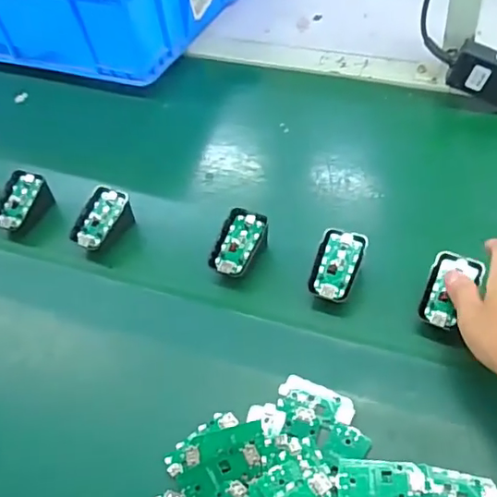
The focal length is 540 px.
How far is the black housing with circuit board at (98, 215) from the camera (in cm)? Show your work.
Opposite edges: (125, 192), (85, 251)
Actual size ≈ 7.7 cm
Apparent size = √((125 - 85)² + (251 - 192)²) = 71 px
Depth = focal length · actual size / apparent size = 540 · 7.7 / 71 = 58.6 cm
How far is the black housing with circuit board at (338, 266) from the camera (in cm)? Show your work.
Opposite edges: (348, 232), (323, 300)
Actual size ≈ 7.0 cm
Apparent size = √((348 - 323)² + (300 - 232)²) = 72 px
Depth = focal length · actual size / apparent size = 540 · 7.0 / 72 = 52.5 cm
